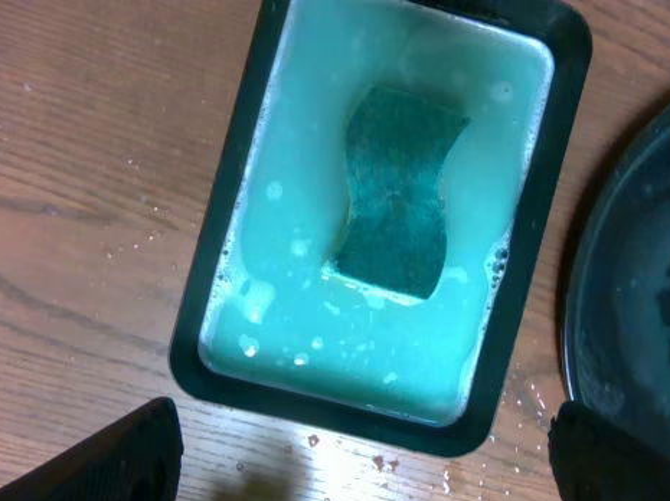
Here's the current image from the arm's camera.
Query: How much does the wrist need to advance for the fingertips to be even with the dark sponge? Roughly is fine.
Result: around 208 millimeters
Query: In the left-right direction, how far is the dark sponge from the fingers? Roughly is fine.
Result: right by 20 millimeters
